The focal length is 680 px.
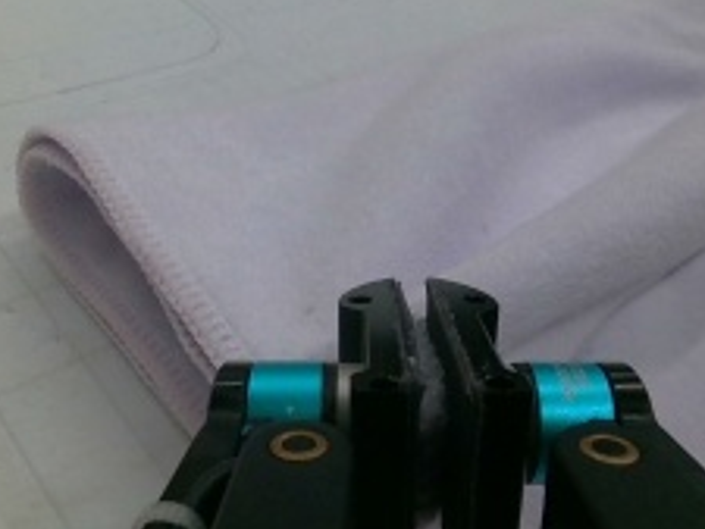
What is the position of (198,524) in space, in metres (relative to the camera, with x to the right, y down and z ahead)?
(-0.015, 0.025, 0.064)

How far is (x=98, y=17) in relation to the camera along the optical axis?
0.879ft

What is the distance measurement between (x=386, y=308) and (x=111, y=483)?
71mm

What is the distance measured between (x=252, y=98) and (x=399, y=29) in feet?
0.329

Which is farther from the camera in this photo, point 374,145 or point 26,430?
point 374,145

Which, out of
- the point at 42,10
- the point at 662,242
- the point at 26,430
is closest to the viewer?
the point at 26,430

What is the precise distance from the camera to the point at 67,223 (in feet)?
0.544

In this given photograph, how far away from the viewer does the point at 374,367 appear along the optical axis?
3.30 inches

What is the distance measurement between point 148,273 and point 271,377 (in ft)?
0.187

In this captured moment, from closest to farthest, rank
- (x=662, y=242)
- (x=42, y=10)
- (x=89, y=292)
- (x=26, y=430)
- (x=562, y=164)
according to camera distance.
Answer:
1. (x=26, y=430)
2. (x=89, y=292)
3. (x=662, y=242)
4. (x=562, y=164)
5. (x=42, y=10)

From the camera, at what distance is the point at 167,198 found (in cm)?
15.8

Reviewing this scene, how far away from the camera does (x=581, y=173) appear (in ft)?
0.751

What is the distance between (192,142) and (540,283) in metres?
0.101

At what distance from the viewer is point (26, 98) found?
0.716 ft

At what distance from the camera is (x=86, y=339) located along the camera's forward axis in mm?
154

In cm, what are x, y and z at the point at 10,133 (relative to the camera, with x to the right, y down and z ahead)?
(-10.2, -3.9, 20.4)

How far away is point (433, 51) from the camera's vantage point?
0.298 m

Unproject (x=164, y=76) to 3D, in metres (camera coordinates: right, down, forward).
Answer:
(-0.067, -0.066, 0.244)

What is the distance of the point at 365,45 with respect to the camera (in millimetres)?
293

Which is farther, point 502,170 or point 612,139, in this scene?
point 612,139

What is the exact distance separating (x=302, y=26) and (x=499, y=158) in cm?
12.3

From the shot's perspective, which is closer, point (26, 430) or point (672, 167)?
point (26, 430)
